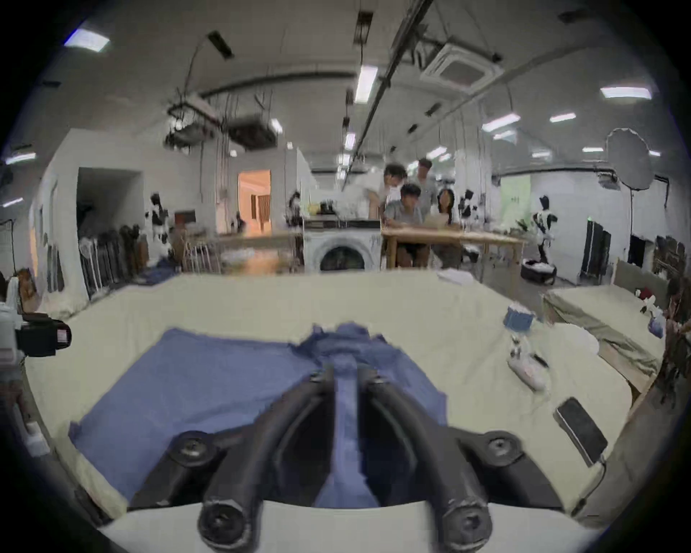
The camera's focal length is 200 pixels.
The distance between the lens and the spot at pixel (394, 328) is 0.53 m.
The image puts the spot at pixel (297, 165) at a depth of 5.69 m.
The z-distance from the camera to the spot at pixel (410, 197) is 2.10 m.
